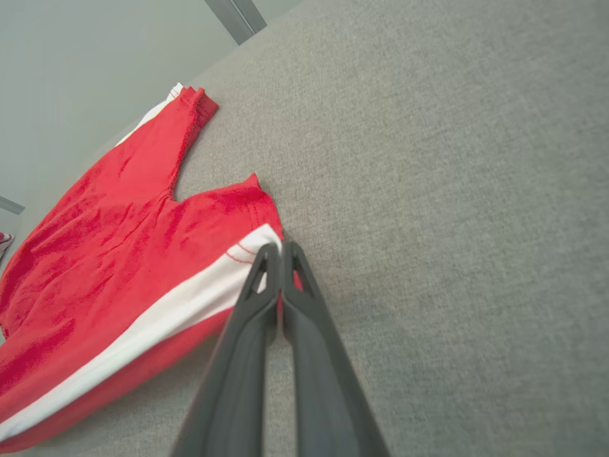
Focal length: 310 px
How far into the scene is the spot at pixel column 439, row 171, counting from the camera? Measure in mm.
147

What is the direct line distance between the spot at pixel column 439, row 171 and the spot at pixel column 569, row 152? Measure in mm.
45

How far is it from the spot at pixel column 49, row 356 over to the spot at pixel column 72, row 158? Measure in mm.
742

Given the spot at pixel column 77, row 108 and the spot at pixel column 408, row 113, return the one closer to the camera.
spot at pixel column 408, row 113

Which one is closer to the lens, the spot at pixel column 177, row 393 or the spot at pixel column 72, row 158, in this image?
spot at pixel column 177, row 393

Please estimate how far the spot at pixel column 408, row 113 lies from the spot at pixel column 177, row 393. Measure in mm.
193

